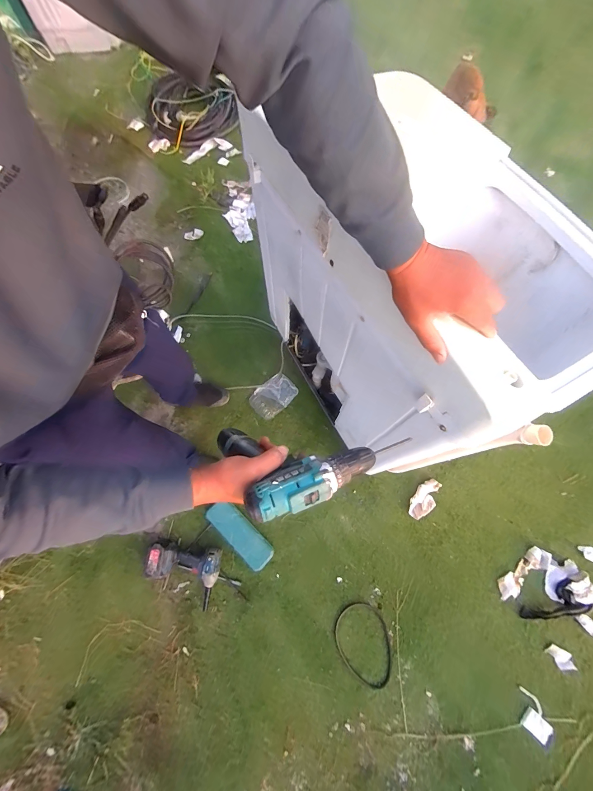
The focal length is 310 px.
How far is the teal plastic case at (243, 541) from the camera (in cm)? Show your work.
Endpoints: (213, 505), (267, 564)
Physical span ≈ 30.1 cm
Span in pixels = sqrt((267 - 213)^2 + (564 - 505)^2) = 80 px
Depth = focal length * physical span / span in pixels = 310 * 30.1 / 80 = 116.6 cm
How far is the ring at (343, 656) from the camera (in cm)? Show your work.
Endpoints: (348, 602), (383, 688)
Physical span ≈ 32.6 cm
Span in pixels = sqrt((383 - 348)^2 + (688 - 602)^2) = 93 px
Depth = focal length * physical span / span in pixels = 310 * 32.6 / 93 = 108.7 cm
